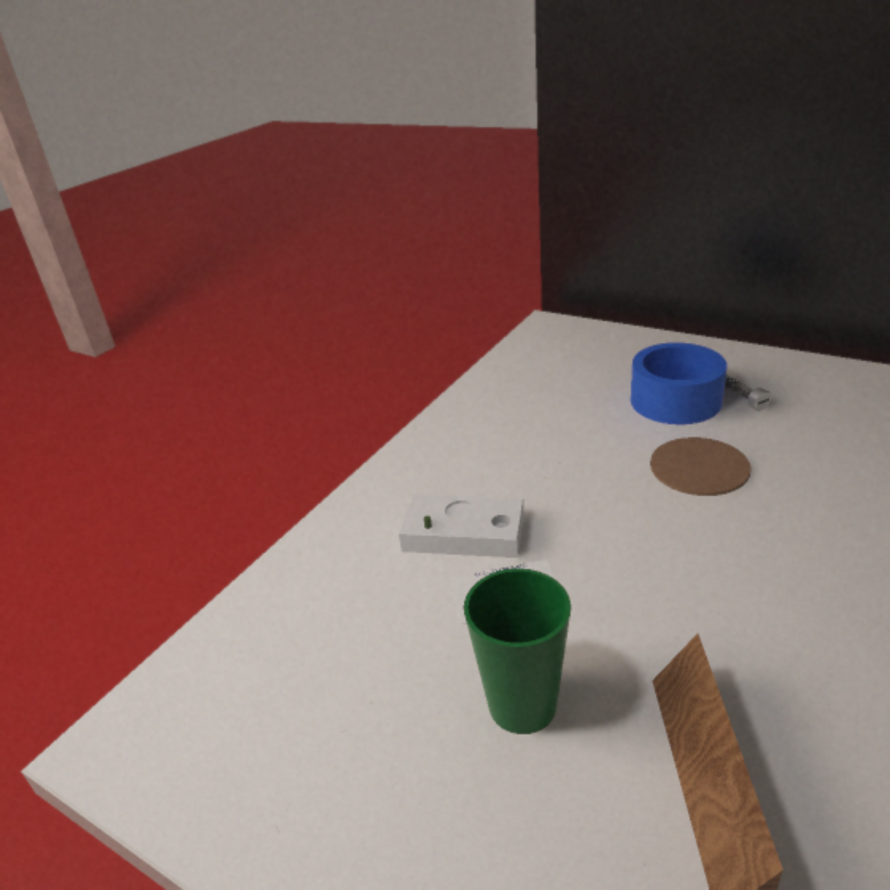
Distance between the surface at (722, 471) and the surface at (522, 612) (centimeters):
31.0
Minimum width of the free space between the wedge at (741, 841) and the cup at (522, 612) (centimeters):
6.9
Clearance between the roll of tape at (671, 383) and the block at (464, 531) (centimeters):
21.0
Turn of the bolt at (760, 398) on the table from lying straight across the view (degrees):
65
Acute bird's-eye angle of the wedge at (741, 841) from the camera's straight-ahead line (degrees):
4
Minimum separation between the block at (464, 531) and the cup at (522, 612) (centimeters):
12.5
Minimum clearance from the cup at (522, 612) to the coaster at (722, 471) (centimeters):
25.6
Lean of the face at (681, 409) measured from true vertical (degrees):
0
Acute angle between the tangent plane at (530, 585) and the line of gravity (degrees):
6
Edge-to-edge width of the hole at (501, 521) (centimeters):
1.8
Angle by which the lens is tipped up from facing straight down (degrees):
57
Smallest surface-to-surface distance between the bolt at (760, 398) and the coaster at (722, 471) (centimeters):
7.4
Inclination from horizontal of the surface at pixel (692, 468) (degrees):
0
